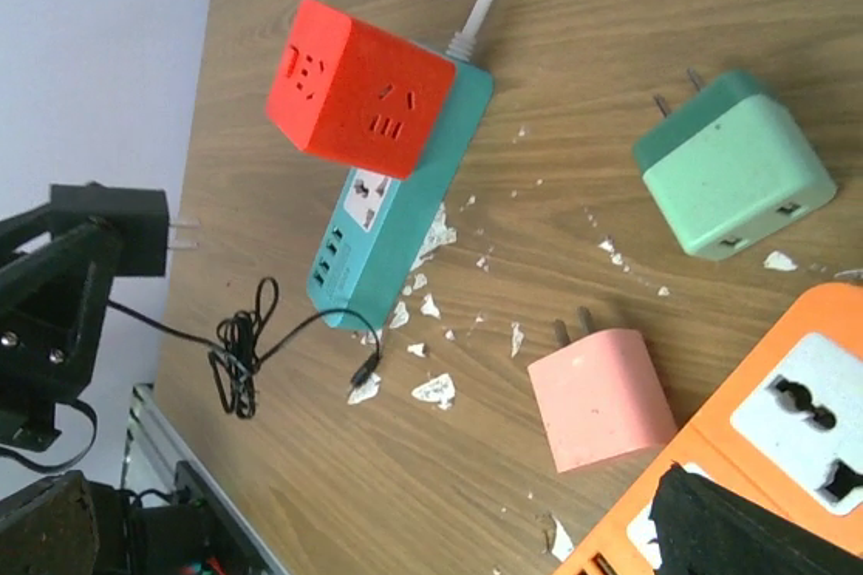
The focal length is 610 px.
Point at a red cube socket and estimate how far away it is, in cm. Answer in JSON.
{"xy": [356, 96], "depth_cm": 26.0}
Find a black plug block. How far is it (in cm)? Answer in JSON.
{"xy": [136, 214], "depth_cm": 25.7}
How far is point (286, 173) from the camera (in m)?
0.48
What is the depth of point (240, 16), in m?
0.60
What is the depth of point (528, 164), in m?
0.28
